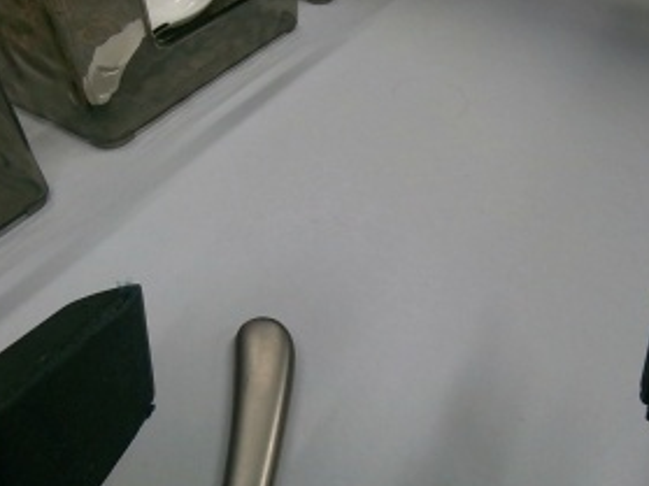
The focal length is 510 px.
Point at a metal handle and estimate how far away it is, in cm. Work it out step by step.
Pixel: (257, 419)
Edge pixels: (231, 431), (282, 437)
Size in pixels = sqrt((282 - 231)^2 + (437 - 431)^2) = 51 px
True size ≈ 1.4 cm
Depth = focal length * true size / size in pixels = 510 * 1.4 / 51 = 14.0 cm
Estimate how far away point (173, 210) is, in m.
0.197
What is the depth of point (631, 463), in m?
0.147
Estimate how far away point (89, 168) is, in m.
0.208
